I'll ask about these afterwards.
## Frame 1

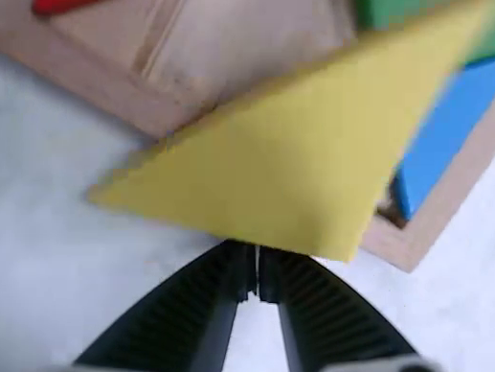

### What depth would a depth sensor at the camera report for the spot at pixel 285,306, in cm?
10.0

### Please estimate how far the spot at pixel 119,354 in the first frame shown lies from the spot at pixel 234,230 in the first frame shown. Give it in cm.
4.6

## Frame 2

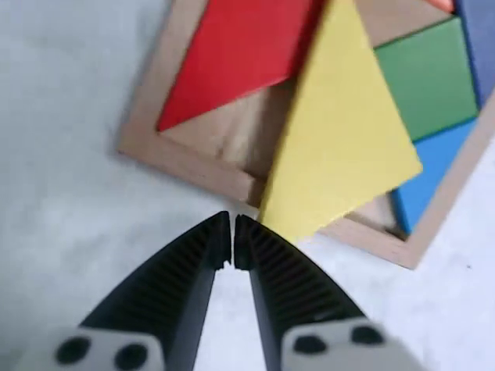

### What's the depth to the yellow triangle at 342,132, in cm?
15.0

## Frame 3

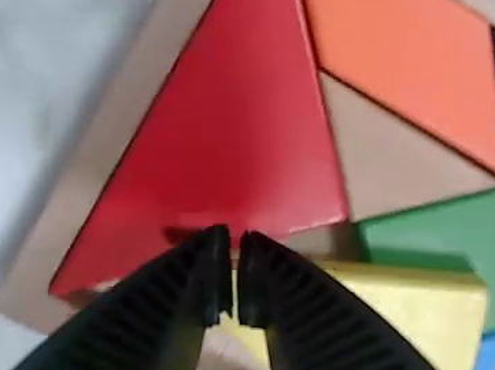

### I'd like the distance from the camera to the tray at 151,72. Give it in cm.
13.3

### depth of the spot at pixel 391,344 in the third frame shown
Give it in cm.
9.6

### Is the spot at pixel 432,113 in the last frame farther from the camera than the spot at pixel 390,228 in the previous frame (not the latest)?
Nope

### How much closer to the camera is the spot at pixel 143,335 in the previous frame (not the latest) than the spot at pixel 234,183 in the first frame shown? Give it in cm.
3.8

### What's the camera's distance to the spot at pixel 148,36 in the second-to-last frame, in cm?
14.2

